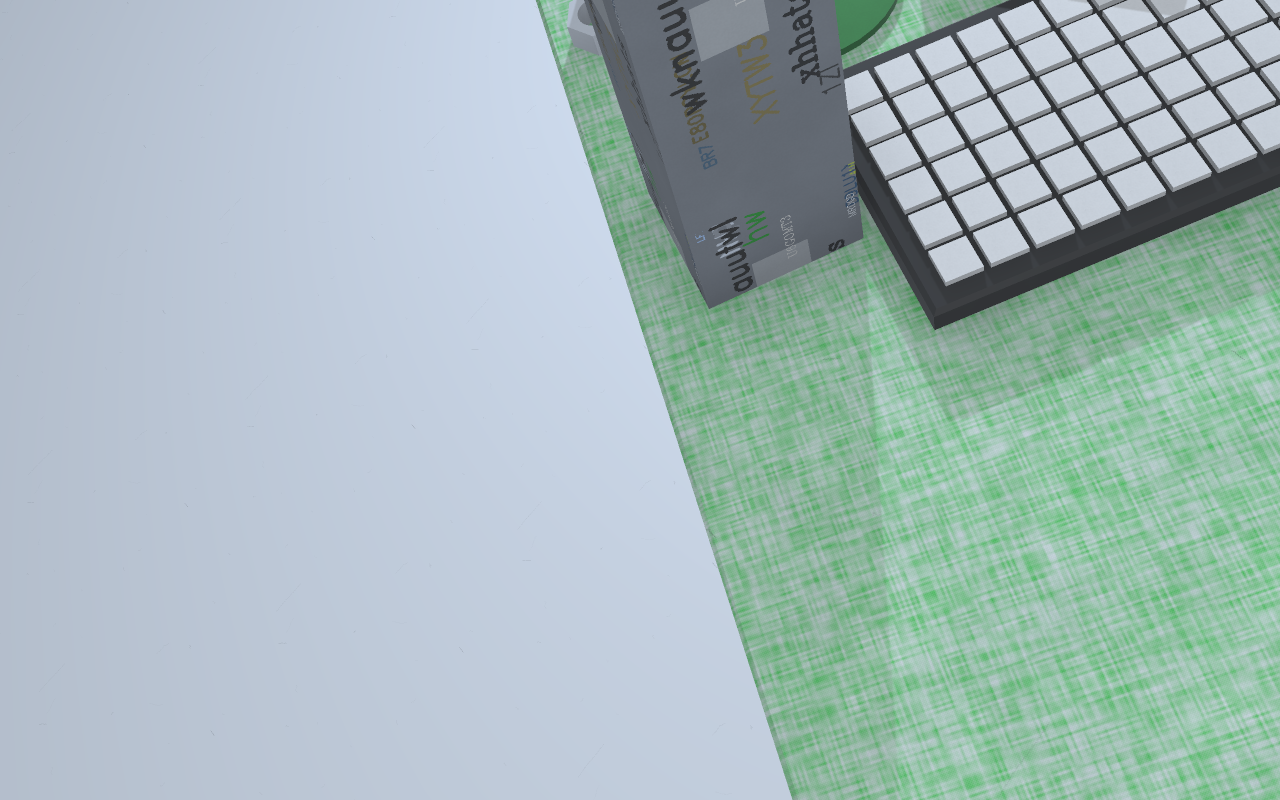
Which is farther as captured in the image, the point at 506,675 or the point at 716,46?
the point at 506,675

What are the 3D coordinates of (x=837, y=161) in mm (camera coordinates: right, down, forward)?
(75, -90, 549)

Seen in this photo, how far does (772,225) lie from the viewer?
56.6 centimetres

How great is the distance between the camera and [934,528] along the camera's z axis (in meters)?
0.53

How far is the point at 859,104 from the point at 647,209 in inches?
3.93

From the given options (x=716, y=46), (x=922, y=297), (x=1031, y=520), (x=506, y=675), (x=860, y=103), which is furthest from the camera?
(x=506, y=675)

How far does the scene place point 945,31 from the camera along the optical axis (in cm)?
62.2

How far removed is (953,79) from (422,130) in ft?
3.15

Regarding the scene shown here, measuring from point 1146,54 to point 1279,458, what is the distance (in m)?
0.18

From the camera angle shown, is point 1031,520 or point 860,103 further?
point 860,103

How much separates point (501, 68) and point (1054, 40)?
97.3 centimetres

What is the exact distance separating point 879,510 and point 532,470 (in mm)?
757

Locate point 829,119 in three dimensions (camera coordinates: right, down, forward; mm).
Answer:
(69, -102, 527)

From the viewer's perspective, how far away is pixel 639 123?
0.53 m

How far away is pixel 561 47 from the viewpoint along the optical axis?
68.2 centimetres

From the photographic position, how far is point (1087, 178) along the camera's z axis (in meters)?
0.57

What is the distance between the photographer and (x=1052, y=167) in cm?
57.6

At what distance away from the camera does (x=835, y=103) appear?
52.1 cm

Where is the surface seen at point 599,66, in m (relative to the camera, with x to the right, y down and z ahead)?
(-0.019, -0.154, 0.672)

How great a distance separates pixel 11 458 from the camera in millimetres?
1397

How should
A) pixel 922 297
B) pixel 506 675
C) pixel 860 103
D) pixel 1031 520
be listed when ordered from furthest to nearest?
pixel 506 675 > pixel 860 103 > pixel 922 297 > pixel 1031 520

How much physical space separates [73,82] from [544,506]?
80.0cm
